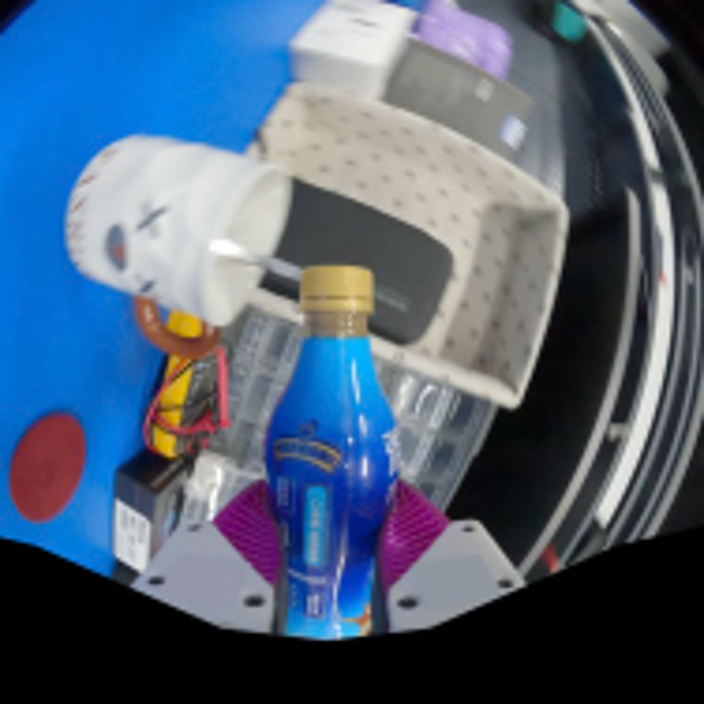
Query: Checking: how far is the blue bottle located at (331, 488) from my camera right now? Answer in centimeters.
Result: roughly 10.2 cm
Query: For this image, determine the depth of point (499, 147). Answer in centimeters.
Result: roughly 34.8 cm
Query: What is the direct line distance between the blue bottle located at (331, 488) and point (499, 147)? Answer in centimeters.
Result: roughly 45.9 cm
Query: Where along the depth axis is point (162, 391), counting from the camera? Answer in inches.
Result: roughly 9.8 in
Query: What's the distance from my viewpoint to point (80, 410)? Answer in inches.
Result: roughly 6.4 in
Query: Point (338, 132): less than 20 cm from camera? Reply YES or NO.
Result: NO
